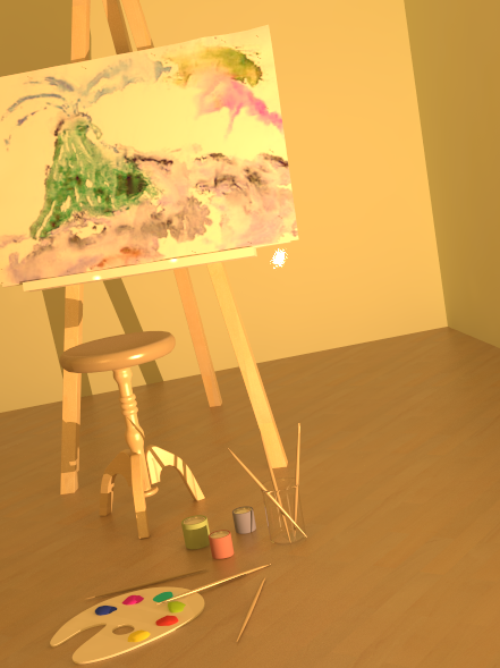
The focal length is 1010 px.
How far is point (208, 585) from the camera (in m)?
2.500
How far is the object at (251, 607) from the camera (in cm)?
234.5
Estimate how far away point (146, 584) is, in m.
2.577
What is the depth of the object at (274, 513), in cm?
272.0
